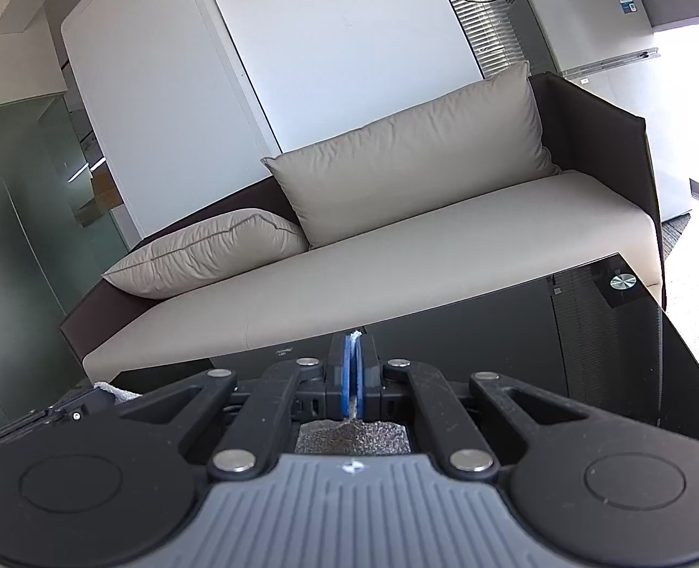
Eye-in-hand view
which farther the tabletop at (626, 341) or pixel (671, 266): pixel (671, 266)
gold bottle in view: N.
